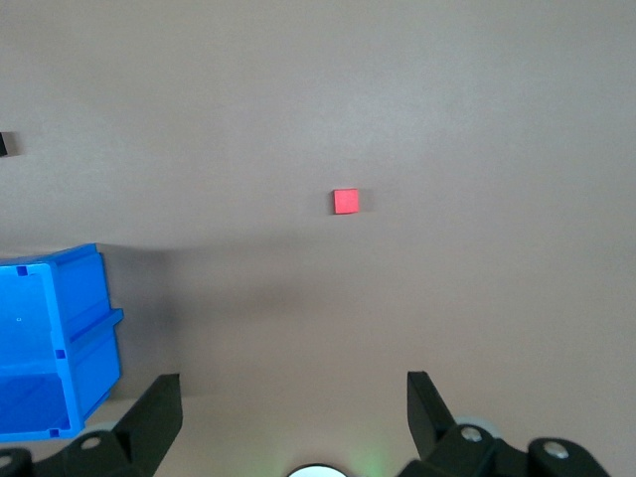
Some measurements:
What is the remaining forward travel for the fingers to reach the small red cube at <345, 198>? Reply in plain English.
The forward distance from the fingertips along the gripper's pointing direction to the small red cube at <345, 198> is 431 mm.
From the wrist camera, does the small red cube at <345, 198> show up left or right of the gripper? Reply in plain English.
The small red cube at <345, 198> lies to the gripper's right.
